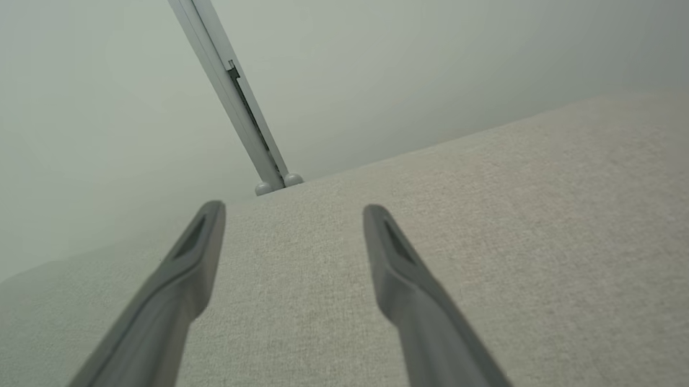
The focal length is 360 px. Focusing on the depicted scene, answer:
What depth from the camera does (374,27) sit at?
59.1 centimetres

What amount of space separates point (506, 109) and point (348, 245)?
20.19 inches

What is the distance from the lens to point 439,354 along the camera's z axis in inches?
2.59

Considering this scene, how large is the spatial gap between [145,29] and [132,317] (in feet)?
2.20

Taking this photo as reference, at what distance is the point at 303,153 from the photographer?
0.72 m

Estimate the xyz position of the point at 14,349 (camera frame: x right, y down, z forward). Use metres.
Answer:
(-0.356, 0.171, 0.326)

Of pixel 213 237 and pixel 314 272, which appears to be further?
pixel 314 272

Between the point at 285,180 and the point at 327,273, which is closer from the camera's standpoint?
the point at 327,273

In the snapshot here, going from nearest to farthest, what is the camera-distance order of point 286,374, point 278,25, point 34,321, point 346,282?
point 286,374 → point 346,282 → point 34,321 → point 278,25

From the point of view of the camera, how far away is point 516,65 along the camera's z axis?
2.087 feet

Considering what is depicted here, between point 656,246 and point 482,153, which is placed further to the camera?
point 482,153

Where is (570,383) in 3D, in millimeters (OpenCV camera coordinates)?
(112, 95, 185)

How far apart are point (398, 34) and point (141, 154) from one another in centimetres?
56.1

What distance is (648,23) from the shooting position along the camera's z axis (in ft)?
1.98

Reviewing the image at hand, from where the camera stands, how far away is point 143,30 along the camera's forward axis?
22.54 inches

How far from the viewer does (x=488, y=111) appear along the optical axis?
68.3cm

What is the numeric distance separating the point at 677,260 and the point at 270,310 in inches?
10.27

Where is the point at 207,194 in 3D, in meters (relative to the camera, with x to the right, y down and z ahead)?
(-0.309, 0.002, 0.761)

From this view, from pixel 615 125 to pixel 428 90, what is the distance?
0.34 metres

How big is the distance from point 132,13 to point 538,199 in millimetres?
658

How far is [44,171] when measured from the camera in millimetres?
707

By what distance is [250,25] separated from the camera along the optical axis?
22.79 inches

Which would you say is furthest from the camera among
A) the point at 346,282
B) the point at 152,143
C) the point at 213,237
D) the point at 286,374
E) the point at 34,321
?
the point at 152,143
